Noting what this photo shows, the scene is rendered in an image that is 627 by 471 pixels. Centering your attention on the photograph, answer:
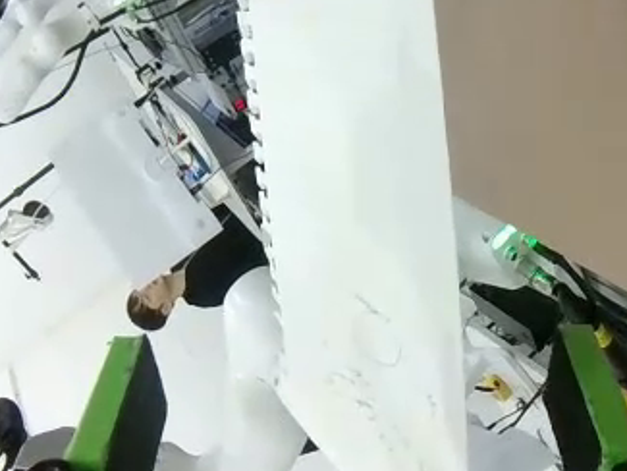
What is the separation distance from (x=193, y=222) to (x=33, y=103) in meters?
0.901

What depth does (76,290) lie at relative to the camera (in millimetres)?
3275

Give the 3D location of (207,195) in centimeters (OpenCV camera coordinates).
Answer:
(-48.6, -17.5, 317.2)

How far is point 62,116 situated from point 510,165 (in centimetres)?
286.2

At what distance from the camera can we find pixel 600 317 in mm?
839

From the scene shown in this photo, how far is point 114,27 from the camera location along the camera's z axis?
9.323ft

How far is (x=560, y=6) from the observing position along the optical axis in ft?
1.227

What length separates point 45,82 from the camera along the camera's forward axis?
2.901 m

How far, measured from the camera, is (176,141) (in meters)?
3.185

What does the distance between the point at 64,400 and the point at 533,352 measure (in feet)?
8.880

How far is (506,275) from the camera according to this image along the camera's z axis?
2.887 ft

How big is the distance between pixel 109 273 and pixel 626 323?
2.824m

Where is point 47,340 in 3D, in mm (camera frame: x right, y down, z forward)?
(-1347, 538, 3347)

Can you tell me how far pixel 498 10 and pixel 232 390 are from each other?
621 mm

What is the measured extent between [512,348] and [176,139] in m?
2.320

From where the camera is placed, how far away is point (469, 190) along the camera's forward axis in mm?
678

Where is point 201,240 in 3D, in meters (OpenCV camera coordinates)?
(-0.509, 0.026, 3.157)

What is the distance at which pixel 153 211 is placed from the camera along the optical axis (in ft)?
10.231

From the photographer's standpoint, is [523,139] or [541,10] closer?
[541,10]
